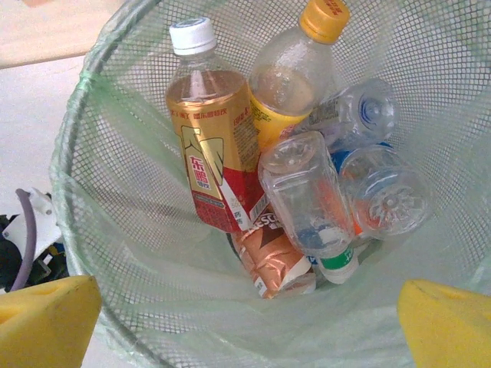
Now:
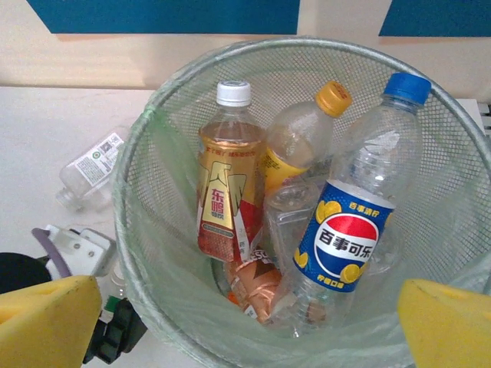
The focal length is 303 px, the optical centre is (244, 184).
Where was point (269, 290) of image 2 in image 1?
[278, 259]
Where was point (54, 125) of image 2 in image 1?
[51, 103]
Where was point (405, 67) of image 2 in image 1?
out of view
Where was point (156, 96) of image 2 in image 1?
[91, 59]
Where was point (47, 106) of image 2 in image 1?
[41, 83]
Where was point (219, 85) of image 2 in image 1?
[171, 29]
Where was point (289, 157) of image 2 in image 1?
[280, 104]
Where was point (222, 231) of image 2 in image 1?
[212, 201]
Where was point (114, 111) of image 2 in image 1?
hidden
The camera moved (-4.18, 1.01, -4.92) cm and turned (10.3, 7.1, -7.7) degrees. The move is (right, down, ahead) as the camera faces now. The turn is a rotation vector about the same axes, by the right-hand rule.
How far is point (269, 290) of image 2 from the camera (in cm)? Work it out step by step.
Match in image 1: (278, 259)
Lens distortion: small
Corrected for the turn = (278, 259) rotated by (-10.3, -7.1, 7.7) degrees = (227, 321)
Parallax in x = 227 - 269 = -42 px
Pixels from centre = 227 - 244 = -17 px
Depth = (focal length · move right - pixels from centre · move ahead) / parallax = (303 · (-4.18) - (-17) · (-4.92)) / (-42) = (-1266.54 - 83.64) / (-42) = -1350.18 / (-42) = 32.1 cm
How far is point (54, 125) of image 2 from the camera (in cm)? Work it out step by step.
Match in image 1: (51, 103)
Lens distortion: small
Corrected for the turn = (51, 103) rotated by (-10.3, -7.1, 7.7) degrees = (13, 126)
Parallax in x = 13 - 54 = -41 px
Pixels from centre = 13 - 244 = -231 px
Depth = (focal length · move right - pixels from centre · move ahead) / parallax = (303 · (-4.18) - (-231) · (-4.92)) / (-41) = (-1266.54 - 1136.52) / (-41) = -2403.06 / (-41) = 58.6 cm
